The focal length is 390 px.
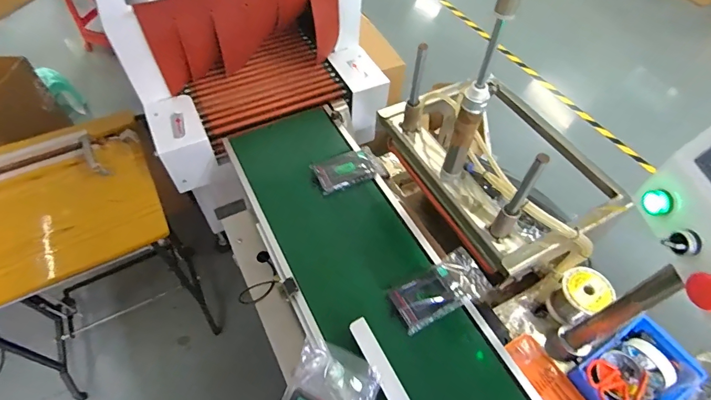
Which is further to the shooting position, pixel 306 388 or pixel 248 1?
pixel 248 1

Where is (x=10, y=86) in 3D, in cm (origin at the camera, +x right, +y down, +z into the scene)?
(-126.3, -41.5, 142.0)

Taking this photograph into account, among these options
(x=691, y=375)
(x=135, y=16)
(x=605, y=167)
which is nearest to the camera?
(x=691, y=375)

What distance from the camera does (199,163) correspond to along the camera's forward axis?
1009 millimetres

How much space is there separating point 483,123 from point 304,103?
2.923ft

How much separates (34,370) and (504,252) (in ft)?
5.573

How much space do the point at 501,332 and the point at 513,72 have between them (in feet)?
6.767

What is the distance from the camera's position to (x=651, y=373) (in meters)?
0.720

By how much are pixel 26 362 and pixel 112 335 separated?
288mm

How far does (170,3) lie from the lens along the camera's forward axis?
863 mm

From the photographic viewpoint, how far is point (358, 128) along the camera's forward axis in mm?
1189

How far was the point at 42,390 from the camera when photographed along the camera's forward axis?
4.592ft

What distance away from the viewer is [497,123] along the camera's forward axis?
64.30 inches

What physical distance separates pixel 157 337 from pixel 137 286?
280 mm

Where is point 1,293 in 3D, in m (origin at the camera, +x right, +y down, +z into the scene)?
(-0.738, 0.195, 0.808)

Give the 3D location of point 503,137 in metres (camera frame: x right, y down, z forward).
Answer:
(0.623, -0.261, 1.628)

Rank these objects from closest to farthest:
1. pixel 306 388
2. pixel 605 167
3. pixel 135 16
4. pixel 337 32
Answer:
pixel 306 388 → pixel 135 16 → pixel 337 32 → pixel 605 167

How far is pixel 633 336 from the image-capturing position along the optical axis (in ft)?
2.485

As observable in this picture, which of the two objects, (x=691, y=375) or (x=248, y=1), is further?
(x=248, y=1)

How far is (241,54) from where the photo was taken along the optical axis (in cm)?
105.2

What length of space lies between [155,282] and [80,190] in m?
0.924

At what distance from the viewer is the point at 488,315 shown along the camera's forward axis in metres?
0.735

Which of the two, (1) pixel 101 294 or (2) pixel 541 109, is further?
(2) pixel 541 109
